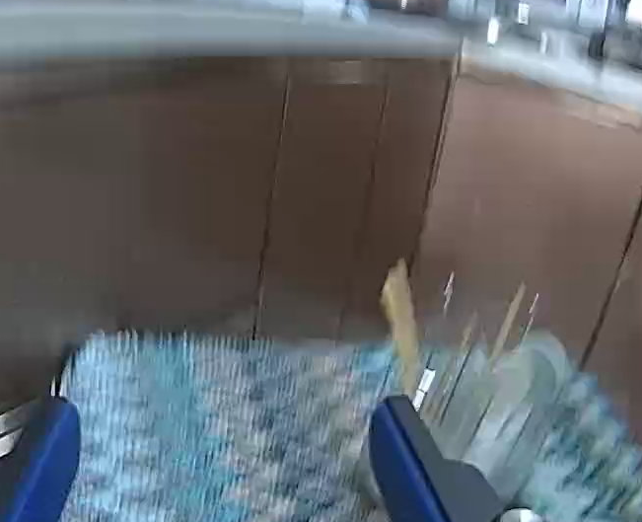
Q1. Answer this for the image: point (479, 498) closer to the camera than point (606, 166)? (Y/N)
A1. Y

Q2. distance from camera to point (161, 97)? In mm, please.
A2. 553 mm

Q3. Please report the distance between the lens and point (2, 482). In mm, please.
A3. 86 mm

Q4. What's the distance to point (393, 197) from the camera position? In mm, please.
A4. 1149 mm

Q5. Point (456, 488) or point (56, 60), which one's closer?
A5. point (456, 488)

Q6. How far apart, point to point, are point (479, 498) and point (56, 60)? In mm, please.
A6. 458 mm

